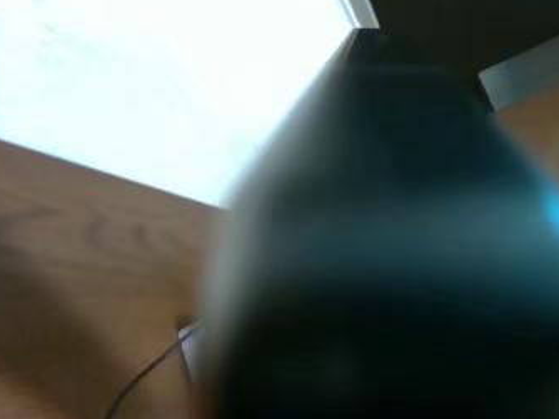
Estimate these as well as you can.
shallower of pixel (85, 358) and pixel (17, 404) ... Pixel (17, 404).
farther item, pixel (75, 84) vs pixel (105, 224) ... Pixel (105, 224).
front-most of pixel (132, 99), pixel (172, 236) ... Pixel (132, 99).
pixel (149, 184) camera distance ... 82.6 cm.
direct distance pixel (172, 236)–pixel (132, 99) ... 26.9 cm.
